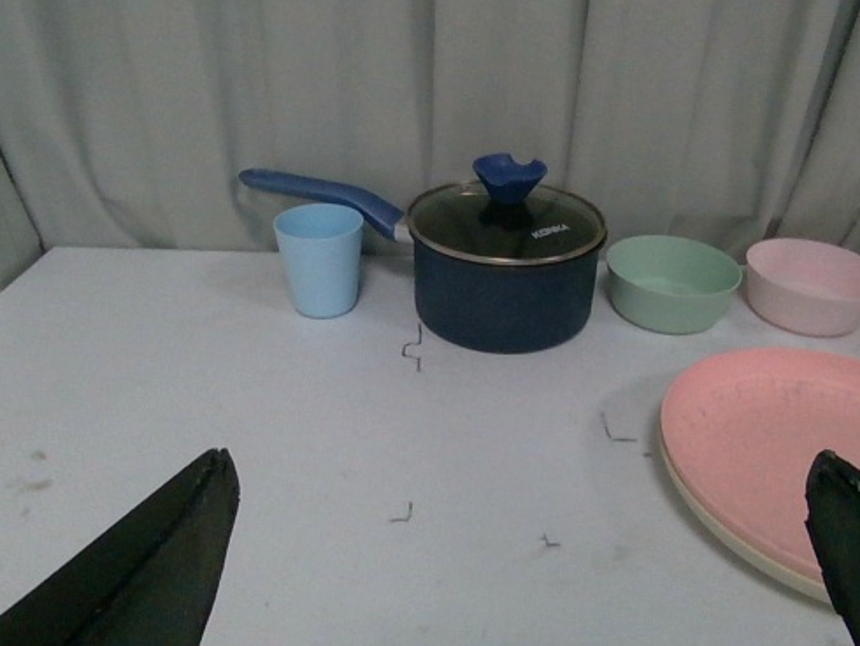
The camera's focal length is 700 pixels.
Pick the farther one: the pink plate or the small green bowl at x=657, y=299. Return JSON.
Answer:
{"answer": "small green bowl"}
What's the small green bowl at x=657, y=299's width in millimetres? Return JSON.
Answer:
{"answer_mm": 112}
